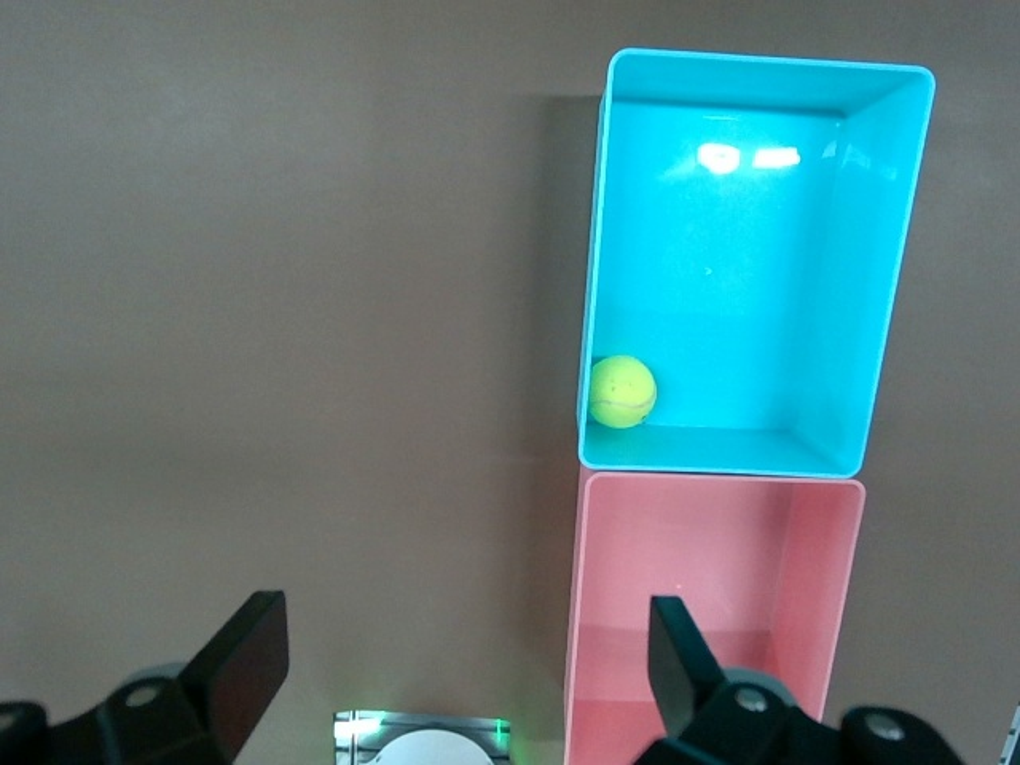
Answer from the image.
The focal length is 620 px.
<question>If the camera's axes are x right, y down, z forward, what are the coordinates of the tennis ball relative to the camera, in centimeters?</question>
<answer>(9.5, 0.5, 53.9)</answer>
